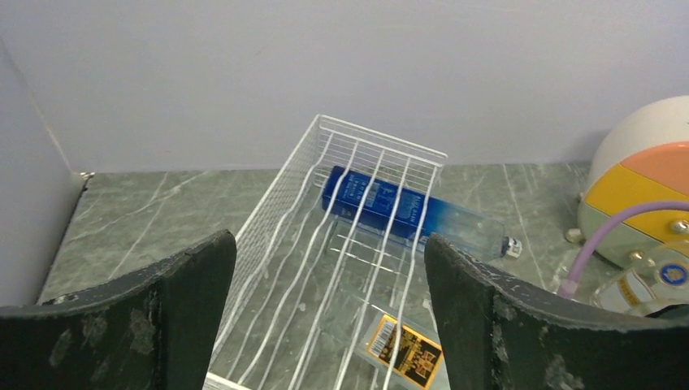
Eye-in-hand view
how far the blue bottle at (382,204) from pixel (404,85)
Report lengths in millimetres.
203 millimetres
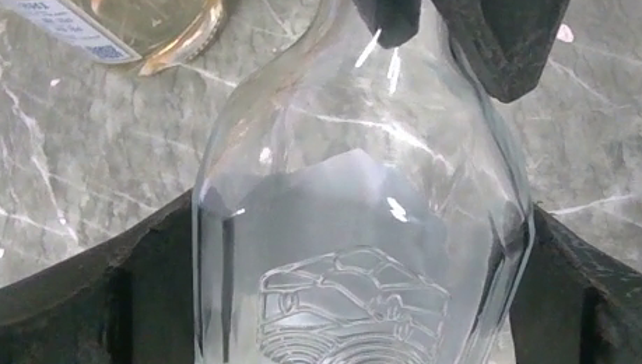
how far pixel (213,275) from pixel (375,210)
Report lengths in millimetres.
36 millimetres
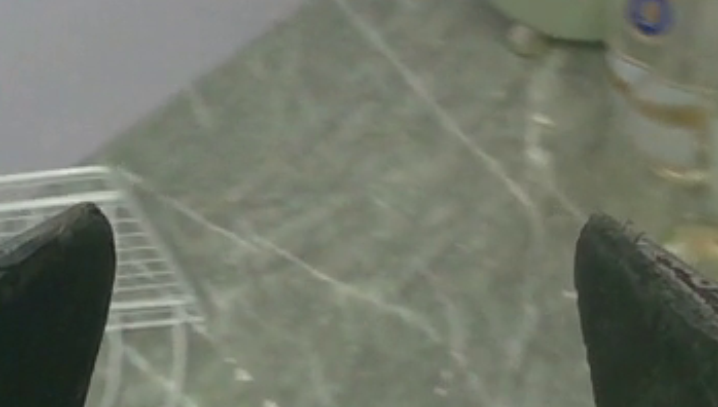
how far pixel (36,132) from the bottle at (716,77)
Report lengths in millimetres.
469 millimetres
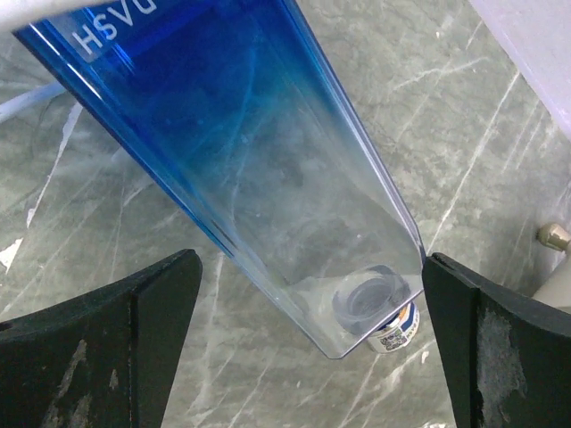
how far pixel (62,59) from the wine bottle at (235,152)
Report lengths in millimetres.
45 millimetres
